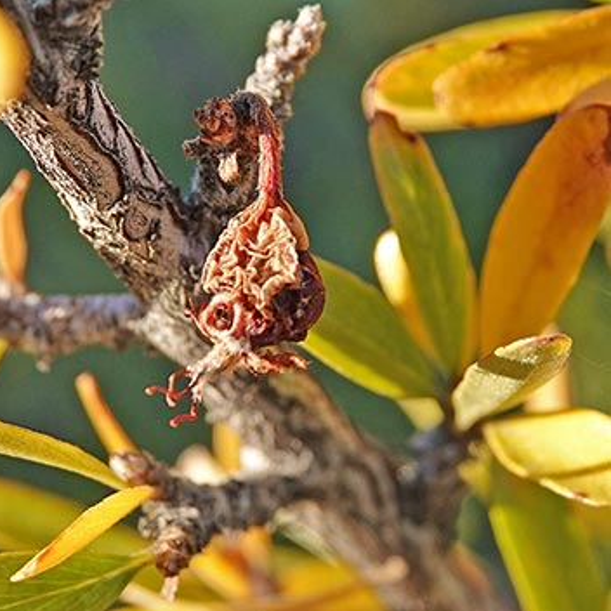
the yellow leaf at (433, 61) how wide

0.7 cm

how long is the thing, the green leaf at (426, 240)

1.8 cm

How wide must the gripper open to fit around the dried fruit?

0.7 cm

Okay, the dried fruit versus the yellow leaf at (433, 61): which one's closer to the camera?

the dried fruit

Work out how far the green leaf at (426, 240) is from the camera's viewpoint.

13.5 cm

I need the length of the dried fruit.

1.9 cm

